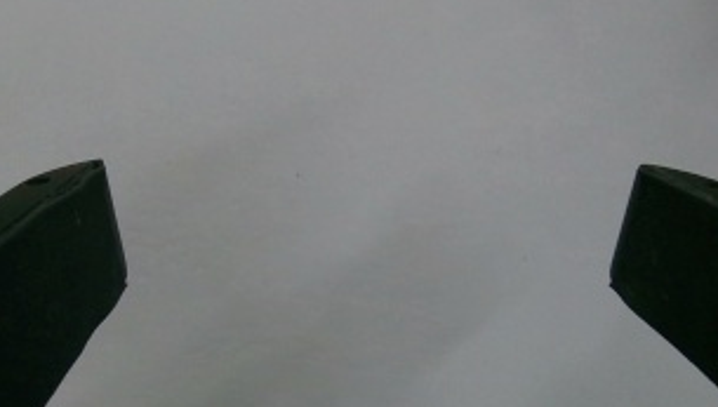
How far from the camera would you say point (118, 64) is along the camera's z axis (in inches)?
8.06

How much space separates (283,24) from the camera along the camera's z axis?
0.749ft

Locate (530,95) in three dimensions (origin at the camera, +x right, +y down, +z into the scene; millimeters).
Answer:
(73, -46, 224)

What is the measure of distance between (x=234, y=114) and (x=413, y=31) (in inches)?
3.63

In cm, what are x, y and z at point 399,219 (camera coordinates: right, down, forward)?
(1.4, 0.6, 18.3)

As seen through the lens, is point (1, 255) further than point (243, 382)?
No

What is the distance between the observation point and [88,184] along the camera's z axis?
0.08 metres

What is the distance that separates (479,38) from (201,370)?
185mm

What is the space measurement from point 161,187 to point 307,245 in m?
0.06

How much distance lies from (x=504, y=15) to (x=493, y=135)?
0.07 m

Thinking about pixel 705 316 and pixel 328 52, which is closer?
pixel 705 316

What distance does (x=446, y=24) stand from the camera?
241 millimetres

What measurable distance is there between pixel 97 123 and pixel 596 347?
19.3 centimetres

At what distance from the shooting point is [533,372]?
16.1 centimetres

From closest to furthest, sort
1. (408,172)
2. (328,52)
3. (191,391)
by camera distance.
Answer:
(191,391) → (408,172) → (328,52)

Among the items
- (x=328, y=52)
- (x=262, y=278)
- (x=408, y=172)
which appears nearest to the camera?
(x=262, y=278)

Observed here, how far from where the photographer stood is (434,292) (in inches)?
6.72

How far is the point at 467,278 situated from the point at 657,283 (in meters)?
0.09

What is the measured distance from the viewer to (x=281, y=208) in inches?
7.08

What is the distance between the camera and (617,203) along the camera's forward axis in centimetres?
20.0

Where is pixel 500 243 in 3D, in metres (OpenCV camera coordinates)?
(0.050, 0.014, 0.184)

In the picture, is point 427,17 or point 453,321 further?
point 427,17

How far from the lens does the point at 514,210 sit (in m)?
0.19
